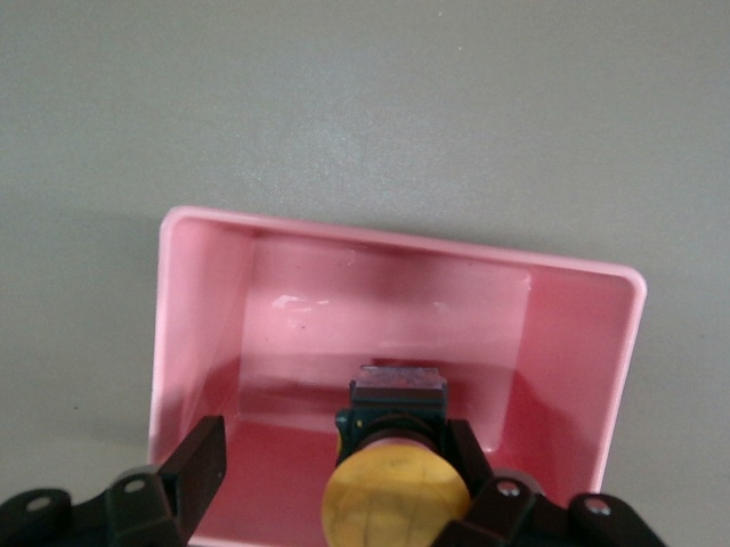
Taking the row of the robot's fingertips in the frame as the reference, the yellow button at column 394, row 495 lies below it.
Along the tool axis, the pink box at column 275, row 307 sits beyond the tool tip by 4 cm.
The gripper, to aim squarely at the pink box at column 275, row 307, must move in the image up.
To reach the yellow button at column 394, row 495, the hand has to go right.
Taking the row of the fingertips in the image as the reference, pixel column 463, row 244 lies above it.
